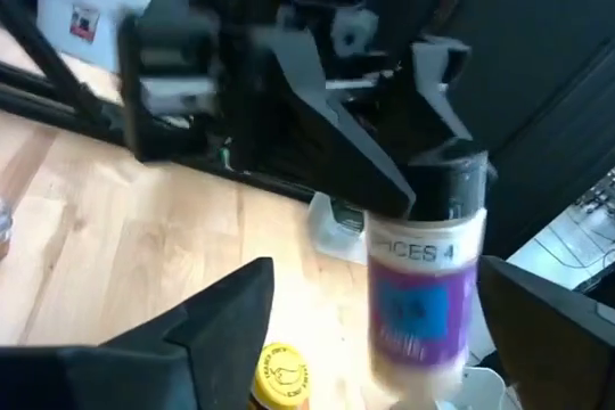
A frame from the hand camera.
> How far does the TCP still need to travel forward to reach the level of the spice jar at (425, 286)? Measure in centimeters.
roughly 1.6 cm
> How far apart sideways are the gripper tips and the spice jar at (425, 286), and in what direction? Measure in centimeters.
2.0 cm right
